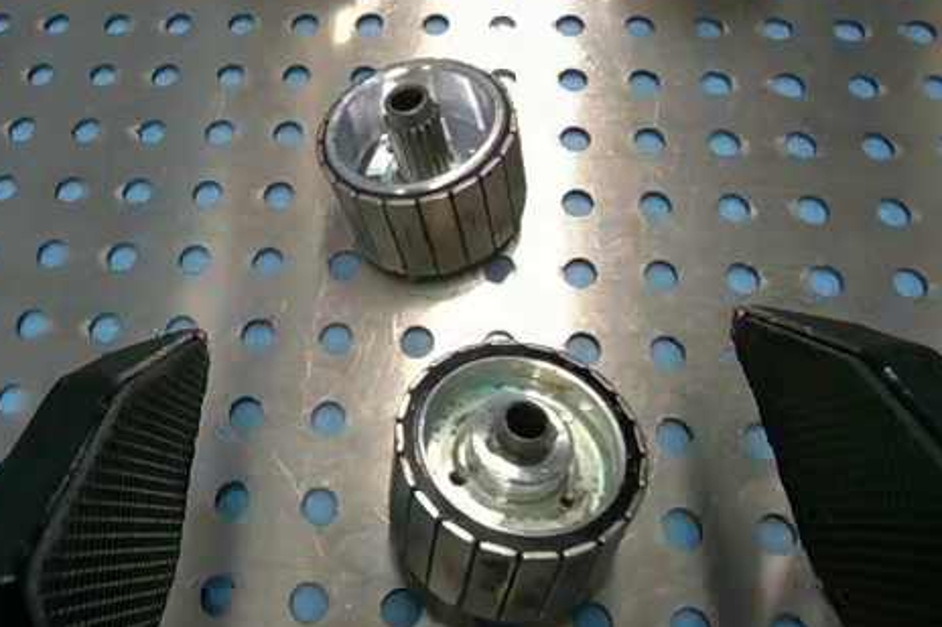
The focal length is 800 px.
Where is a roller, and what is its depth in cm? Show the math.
Position in the image: (516, 485)
Endpoints: (435, 604), (573, 362)
Size in pixels = sqrt((573 - 435)^2 + (604 - 362)^2) = 279 px
Actual size ≈ 4.1 cm
Distance = focal length * actual size / size in pixels = 800 * 4.1 / 279 = 11.8 cm
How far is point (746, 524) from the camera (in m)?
0.126
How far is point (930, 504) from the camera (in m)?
0.066
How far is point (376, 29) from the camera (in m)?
0.177
